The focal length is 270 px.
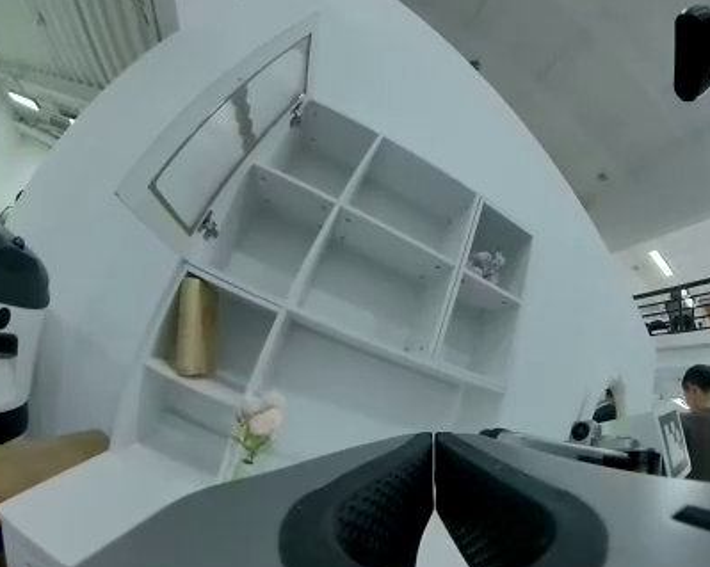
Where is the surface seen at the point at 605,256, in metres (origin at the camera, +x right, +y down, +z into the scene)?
(1.695, -0.228, 1.333)

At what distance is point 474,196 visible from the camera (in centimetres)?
89.1

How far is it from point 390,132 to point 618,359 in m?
1.931

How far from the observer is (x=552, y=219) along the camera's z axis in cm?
127.7

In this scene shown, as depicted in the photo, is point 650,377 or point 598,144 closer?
point 650,377

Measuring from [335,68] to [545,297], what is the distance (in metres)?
1.598

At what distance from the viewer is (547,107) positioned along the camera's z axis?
125.09 inches

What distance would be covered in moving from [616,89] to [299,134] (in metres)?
4.734

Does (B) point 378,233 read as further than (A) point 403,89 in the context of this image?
No

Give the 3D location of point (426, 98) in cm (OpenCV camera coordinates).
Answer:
(33.3, -102.3, 129.3)

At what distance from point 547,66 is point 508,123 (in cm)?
320.0

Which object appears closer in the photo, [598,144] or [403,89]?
[403,89]

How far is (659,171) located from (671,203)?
26.12 inches

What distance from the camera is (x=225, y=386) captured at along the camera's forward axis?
0.797 m

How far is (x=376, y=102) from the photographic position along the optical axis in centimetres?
120.8

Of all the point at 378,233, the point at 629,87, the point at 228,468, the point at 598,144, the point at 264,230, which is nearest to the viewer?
the point at 228,468

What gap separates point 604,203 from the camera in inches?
139.24

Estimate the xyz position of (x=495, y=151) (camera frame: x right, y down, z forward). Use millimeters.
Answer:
(750, -772, 1304)

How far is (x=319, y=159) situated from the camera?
1.059 meters

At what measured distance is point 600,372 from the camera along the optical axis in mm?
1088

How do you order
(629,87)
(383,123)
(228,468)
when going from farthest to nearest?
(629,87), (383,123), (228,468)

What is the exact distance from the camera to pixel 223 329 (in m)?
0.836

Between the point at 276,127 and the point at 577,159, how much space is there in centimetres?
506.3
